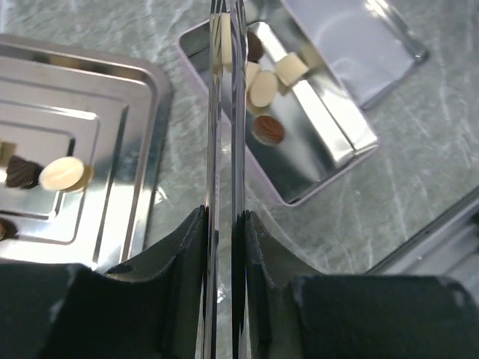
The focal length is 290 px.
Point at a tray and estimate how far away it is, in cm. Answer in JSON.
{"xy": [92, 106], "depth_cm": 29.8}
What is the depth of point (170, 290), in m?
0.073
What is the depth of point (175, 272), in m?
0.079
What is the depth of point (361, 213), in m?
0.317
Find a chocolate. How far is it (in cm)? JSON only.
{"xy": [22, 171], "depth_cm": 26.2}
